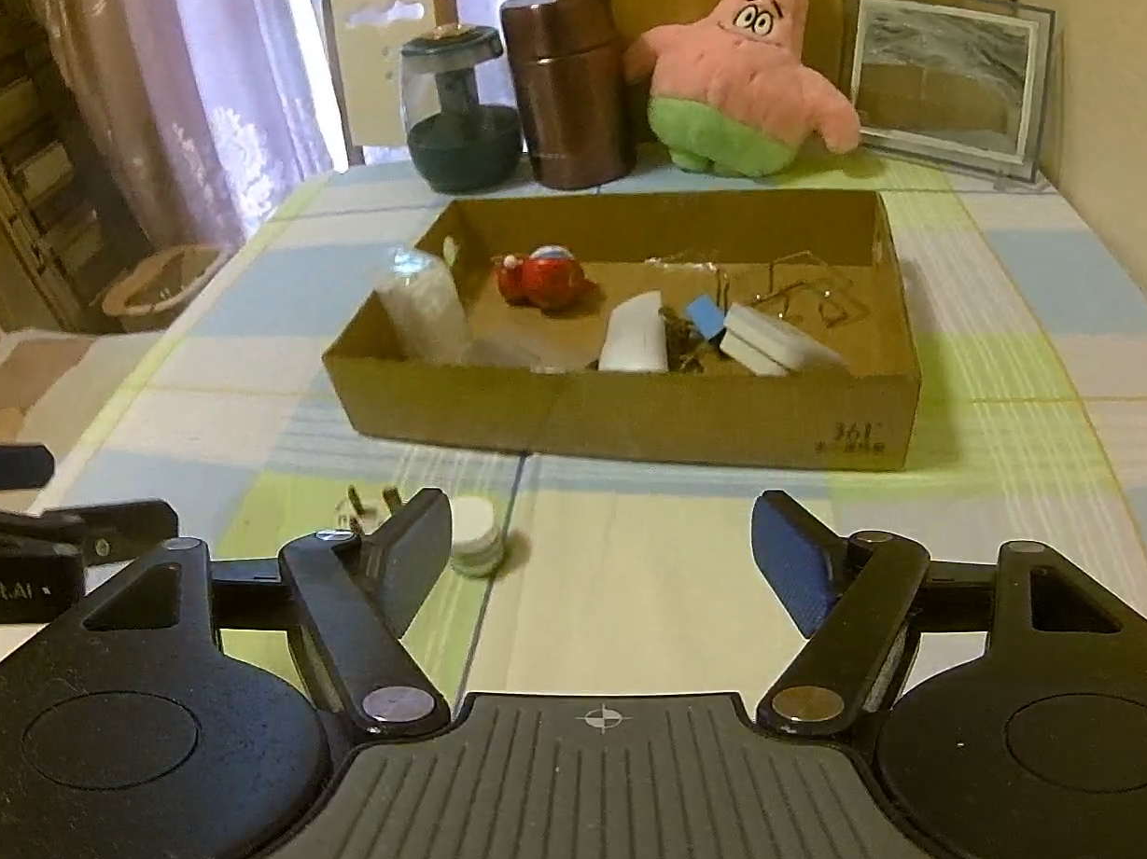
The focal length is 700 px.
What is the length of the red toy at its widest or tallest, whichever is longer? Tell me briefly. About 7 cm, I think.
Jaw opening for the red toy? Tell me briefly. That'd be about 4 cm.
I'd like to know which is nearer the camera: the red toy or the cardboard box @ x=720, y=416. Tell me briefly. The cardboard box is nearer.
